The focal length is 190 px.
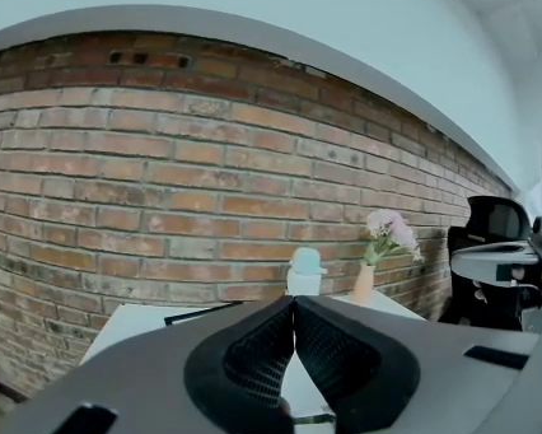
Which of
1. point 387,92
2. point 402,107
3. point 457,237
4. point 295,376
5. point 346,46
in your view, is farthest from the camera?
point 457,237

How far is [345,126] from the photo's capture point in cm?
52.1

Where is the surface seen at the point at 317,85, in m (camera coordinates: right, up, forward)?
(0.131, 0.385, 0.480)

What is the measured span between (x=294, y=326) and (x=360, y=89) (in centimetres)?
70.0

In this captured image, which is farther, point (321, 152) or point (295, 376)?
point (321, 152)

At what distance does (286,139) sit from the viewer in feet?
1.575

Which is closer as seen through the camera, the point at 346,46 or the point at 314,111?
the point at 346,46

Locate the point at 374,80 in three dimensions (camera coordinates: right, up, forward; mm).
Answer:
(290, 389, 424)

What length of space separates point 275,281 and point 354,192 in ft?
1.169

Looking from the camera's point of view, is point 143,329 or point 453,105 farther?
point 453,105

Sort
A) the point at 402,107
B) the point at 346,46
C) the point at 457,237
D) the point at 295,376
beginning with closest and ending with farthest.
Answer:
1. the point at 295,376
2. the point at 346,46
3. the point at 402,107
4. the point at 457,237

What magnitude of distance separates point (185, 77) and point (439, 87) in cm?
82.4

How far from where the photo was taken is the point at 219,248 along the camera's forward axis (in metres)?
0.470

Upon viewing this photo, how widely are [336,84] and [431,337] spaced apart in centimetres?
65.3

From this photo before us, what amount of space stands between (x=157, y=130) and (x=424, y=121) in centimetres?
97.9

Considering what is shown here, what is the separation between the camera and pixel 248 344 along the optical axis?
2.62 inches

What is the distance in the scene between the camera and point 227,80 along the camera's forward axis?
0.418 m

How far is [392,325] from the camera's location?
2.47 inches

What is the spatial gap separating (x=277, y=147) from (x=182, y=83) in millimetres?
292

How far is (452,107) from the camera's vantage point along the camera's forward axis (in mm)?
479

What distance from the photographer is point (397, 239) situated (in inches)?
17.87

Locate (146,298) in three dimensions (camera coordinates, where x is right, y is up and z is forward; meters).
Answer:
(-0.316, -0.209, 0.435)

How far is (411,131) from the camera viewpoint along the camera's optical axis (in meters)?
0.603
